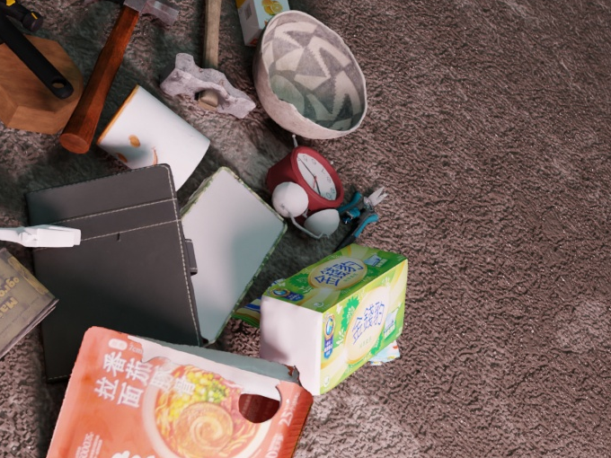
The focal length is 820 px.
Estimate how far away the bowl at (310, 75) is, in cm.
108.1
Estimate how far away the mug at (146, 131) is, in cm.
93.9
